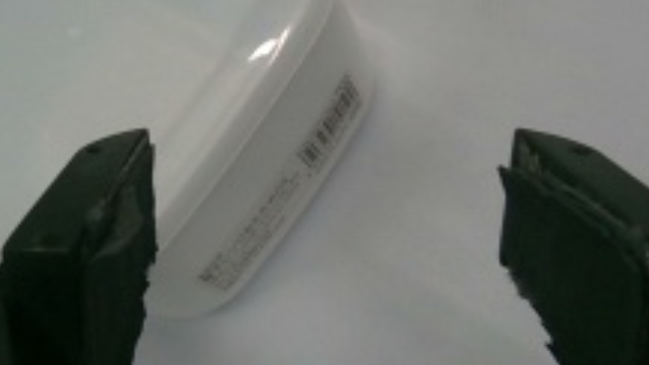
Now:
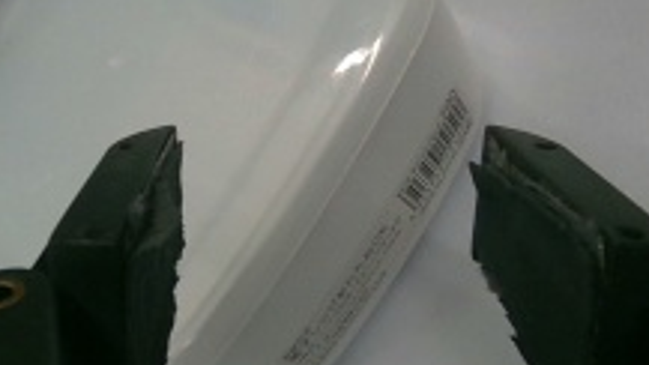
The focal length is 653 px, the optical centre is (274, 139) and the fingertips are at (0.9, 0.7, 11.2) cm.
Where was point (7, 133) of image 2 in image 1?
out of view
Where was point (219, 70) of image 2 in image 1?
[158, 49]
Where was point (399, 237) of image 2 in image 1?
[298, 188]
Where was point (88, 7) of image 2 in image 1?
out of view
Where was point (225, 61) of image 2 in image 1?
[163, 42]
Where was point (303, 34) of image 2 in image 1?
[226, 24]
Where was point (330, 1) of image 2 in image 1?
out of view
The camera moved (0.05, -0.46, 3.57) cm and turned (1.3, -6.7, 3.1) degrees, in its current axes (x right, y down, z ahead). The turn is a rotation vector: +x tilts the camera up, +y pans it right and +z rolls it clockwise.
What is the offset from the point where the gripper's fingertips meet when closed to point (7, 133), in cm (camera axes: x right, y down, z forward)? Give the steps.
Match in image 1: out of view, so can't triangulate
Depth ≈ 16.1 cm
Right of the camera = (x − centre x) × depth / focal length = (7 − 274) × 16.1 / 653 = -6.6 cm
Down from the camera = (y − centre y) × depth / focal length = (133 − 139) × 16.1 / 653 = -0.1 cm
Offset = (right, down, depth) − fingertips = (-6.6, -0.1, 16.1) − (0.9, 0.7, 11.2) = (-7.5, -0.8, 4.9) cm
Would closing now pinch that exact spot? no
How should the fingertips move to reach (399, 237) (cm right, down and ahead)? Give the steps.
Match in image 1: (298, 188)
Lens distortion: small
With the camera's turn undone = (298, 188) rotated by (-1.3, 6.7, -3.1) degrees = (378, 200)
Disparity in y = 200 − 237 = -37 px
Pixels from centre = 200 − 139 = 61 px
Depth = (focal length × move down − pixels from centre × move ahead) / disparity = (653 × (-0.46) − 61 × 3.57) / (-37) = (-300.38 − 217.77) / (-37) = -518.15 / (-37) = 14.0 cm
Right of the camera = (x − centre x) × depth / focal length = (399 − 274) × 14.0 / 653 = 2.7 cm
Down from the camera = (y − centre y) × depth / focal length = (237 − 139) × 14.0 / 653 = 2.1 cm
Offset = (right, down, depth) − fingertips = (2.7, 2.1, 14.0) − (0.9, 0.7, 11.2) = (1.8, 1.4, 2.8) cm
Would closing now pinch that exact spot? no
